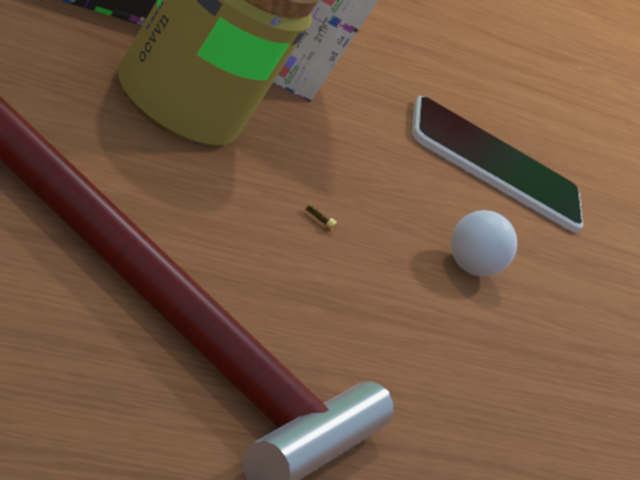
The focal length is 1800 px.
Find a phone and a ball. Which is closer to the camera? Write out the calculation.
Phone: at (496, 163), depth: about 131.7 cm
Ball: at (483, 243), depth: about 114.6 cm
Comparison: 114.6 < 131.7
Closer: ball
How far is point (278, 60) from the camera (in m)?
1.084
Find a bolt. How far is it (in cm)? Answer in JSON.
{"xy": [321, 217], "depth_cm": 111.2}
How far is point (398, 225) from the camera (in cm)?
117.2
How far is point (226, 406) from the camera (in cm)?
91.0
